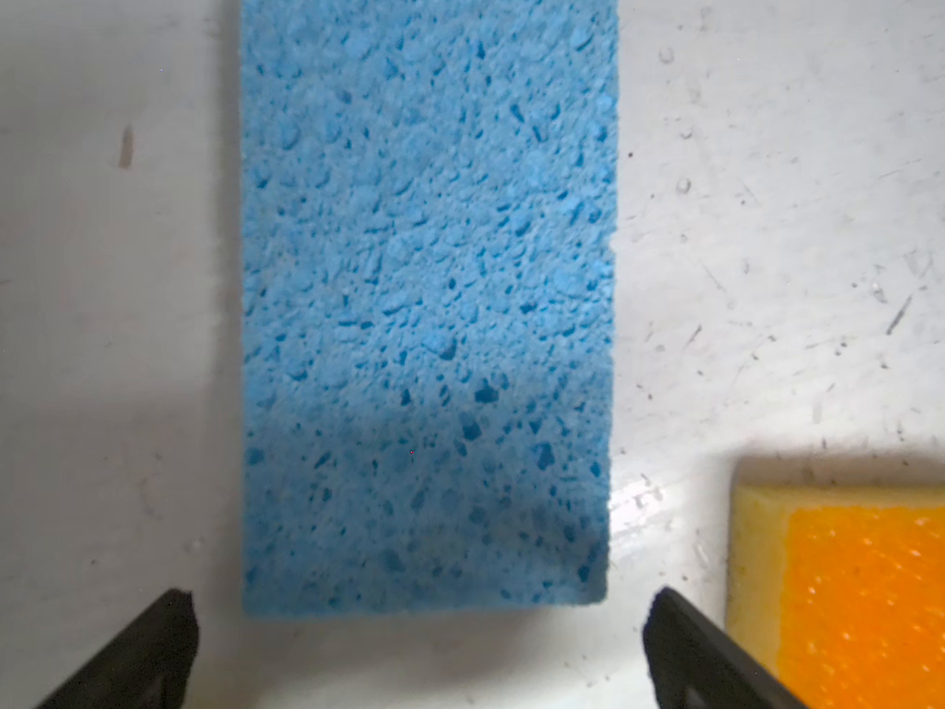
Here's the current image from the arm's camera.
Suppose an object were set at the exact midpoint of the light blue sponge @ (x=431, y=82) and the orange-topped sponge @ (x=904, y=601). Would it show up right of the light blue sponge @ (x=431, y=82) in the image?
1) yes
2) no
Answer:
1) yes
Which image direction, right or left, takes a centred tool away from the orange-topped sponge @ (x=904, y=601)?
1) right
2) left
Answer:
2) left
